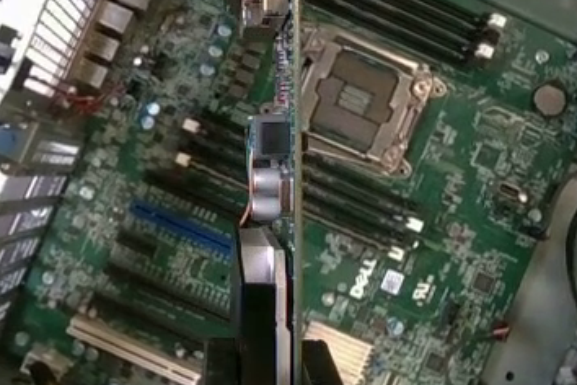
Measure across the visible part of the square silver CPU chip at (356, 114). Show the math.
Actual size ≈ 7.4 cm
Endpoints: (339, 158), (384, 47)
Apparent size = sqrt((384 - 339)^2 + (158 - 47)^2) = 120 px
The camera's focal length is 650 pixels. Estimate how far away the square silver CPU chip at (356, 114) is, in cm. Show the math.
Depth = focal length * actual size / apparent size = 650 * 7.4 / 120 = 40.1 cm
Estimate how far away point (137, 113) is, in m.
0.400
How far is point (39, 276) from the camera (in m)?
0.400
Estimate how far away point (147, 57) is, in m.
0.398
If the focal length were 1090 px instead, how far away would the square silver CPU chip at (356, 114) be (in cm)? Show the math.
Depth = focal length * actual size / apparent size = 1090 * 7.4 / 120 = 67.2 cm
